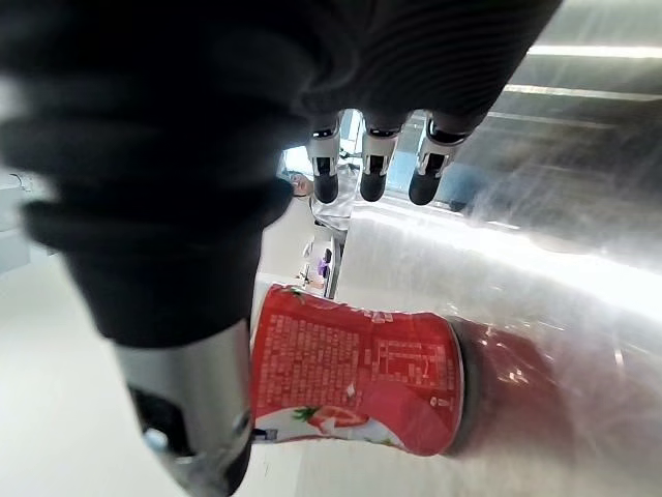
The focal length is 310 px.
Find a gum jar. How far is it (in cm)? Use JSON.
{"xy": [362, 373], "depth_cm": 12.7}
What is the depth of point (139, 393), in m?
0.064
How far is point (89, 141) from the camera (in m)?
0.043
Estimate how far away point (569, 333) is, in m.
0.109
